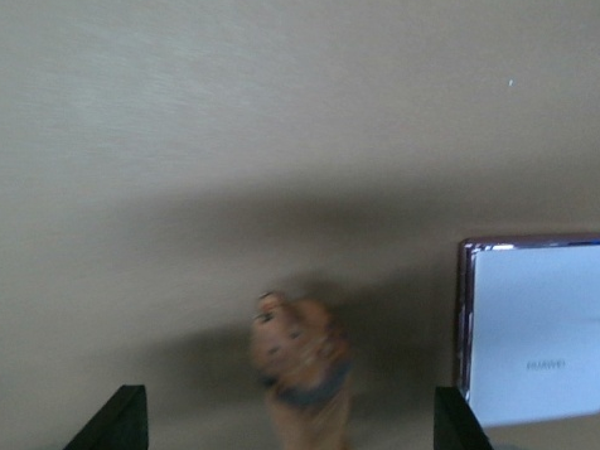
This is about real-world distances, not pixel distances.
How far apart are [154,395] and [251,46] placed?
164 millimetres

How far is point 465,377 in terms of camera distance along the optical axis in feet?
0.764

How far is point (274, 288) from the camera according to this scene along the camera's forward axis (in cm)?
22.6

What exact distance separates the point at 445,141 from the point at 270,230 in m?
0.090

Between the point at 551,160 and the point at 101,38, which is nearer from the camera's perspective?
the point at 101,38

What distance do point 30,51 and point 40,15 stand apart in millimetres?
15

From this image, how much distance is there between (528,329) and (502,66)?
0.407 feet

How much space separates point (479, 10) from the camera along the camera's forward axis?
212 millimetres

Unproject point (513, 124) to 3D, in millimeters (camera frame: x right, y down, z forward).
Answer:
(100, -47, 222)

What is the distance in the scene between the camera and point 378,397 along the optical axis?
0.240 meters

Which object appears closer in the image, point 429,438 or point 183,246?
point 183,246

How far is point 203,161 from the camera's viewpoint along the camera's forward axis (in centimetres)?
21.4

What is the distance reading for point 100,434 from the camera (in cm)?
12.4

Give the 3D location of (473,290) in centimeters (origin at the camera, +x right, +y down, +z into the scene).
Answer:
(8.0, 3.0, 22.2)

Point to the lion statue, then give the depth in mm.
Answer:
[304,403], 184 mm

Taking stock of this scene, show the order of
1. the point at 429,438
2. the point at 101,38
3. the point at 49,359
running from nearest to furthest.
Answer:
the point at 101,38, the point at 49,359, the point at 429,438

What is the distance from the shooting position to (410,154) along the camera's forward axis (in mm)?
221

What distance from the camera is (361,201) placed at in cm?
22.3
